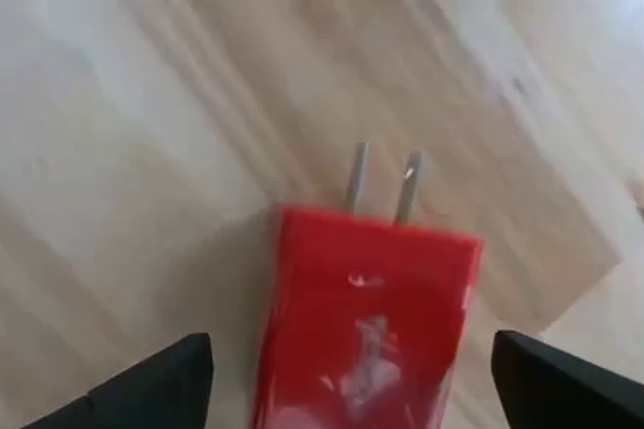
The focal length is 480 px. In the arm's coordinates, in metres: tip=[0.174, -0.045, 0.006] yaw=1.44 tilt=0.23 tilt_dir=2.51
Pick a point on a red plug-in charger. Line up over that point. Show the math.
Red plug-in charger: pixel (365, 349)
Where the gripper would land: (362, 349)
Offset right in the picture ≈ -0.001 m
Offset up in the picture ≈ 0.002 m
Picture right, in the arm's axes = (cos(yaw), sin(yaw)) = (cos(1.44), sin(1.44)) = (0.130, 0.991)
Picture up, in the arm's axes = (-sin(yaw), cos(yaw)) = (-0.991, 0.130)
Move = offset right × picture right + offset up × picture up = -0.001 × (0.130, 0.991) + 0.002 × (-0.991, 0.130) = (-0.002, -0.001) m
New position = tip + move = (0.174, -0.045) + (-0.002, -0.001) = (0.172, -0.046) m
Length of the move = √((-0.002)² + (-0.001)²) = 0.002 m
Lined up already (within 0.02 m)? 0.002 < 0.02, so yes
